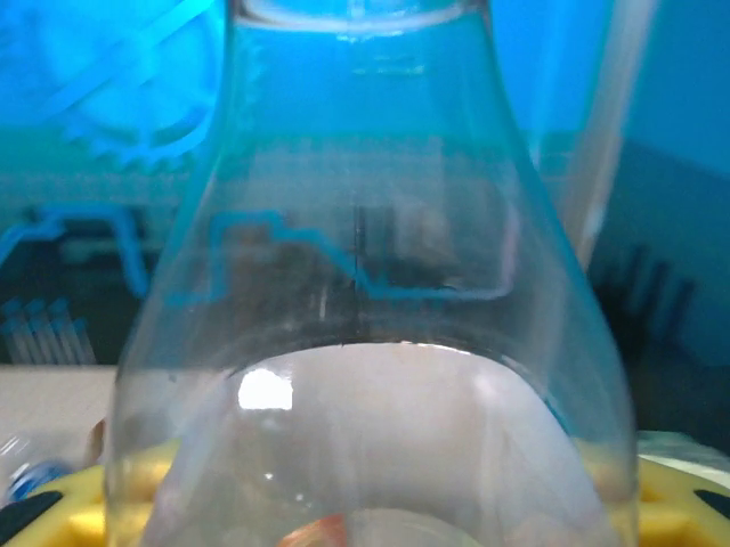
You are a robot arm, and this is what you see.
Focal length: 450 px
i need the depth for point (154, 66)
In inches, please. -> Its depth is about 21.9 inches.
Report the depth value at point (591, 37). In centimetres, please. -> It's about 54.6 centimetres away.
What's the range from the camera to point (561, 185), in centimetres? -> 63.3 centimetres, roughly.
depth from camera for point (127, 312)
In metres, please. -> 0.717 metres from the camera.
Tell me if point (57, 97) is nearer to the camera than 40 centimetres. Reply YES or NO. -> NO
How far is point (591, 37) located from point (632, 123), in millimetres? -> Roughly 119 millimetres.
